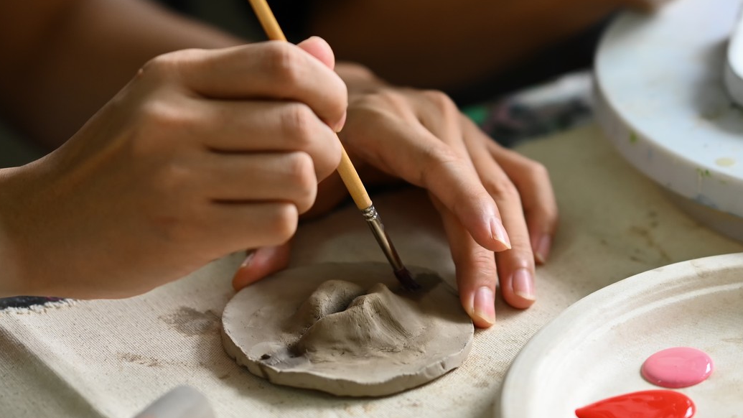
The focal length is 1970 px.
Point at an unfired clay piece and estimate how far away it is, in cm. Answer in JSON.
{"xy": [346, 330], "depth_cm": 68.0}
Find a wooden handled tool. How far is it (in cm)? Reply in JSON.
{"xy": [344, 157], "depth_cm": 68.1}
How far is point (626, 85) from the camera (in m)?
0.809
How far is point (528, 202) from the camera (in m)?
0.762
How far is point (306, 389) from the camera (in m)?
0.671
